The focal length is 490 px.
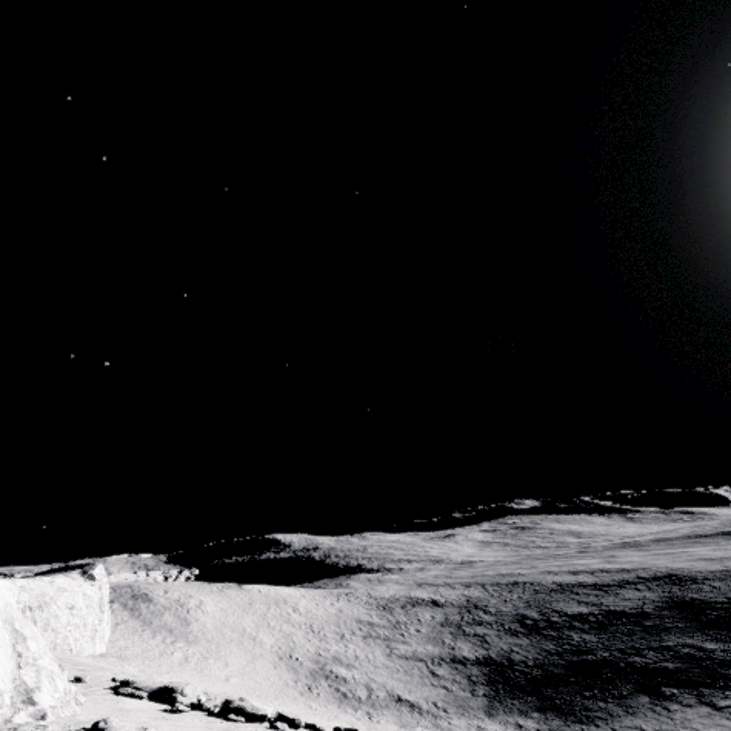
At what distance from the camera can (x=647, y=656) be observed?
50.7 m

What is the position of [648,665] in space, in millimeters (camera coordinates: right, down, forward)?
(30590, 32671, 48318)

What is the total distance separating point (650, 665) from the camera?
48.2 meters

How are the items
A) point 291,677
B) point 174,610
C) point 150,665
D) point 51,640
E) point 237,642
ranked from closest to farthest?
point 51,640 → point 150,665 → point 291,677 → point 237,642 → point 174,610

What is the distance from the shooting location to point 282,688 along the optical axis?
48991 millimetres

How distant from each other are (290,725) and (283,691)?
4103cm

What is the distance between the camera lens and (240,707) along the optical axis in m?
13.1

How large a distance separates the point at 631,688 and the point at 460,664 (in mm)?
20882

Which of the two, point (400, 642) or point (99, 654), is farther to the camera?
point (400, 642)

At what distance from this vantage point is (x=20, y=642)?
9.59m

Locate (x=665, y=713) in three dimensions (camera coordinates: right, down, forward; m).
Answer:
(25.73, 30.02, 37.95)

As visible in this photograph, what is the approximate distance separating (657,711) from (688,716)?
2.98m

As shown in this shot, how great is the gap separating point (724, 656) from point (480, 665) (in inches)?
1044

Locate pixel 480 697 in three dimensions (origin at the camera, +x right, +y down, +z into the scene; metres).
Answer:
(12.66, 36.43, 49.85)

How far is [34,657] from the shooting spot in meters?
9.55

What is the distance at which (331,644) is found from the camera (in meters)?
64.1

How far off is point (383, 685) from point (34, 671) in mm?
53781

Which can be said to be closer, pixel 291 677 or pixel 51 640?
pixel 51 640

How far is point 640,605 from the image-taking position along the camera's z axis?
68.1 metres

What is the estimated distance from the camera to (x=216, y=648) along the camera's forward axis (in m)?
55.4

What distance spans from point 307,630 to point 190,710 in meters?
62.5

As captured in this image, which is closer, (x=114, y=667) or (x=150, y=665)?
(x=114, y=667)

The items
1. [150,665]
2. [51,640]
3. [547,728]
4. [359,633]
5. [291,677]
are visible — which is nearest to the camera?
[51,640]
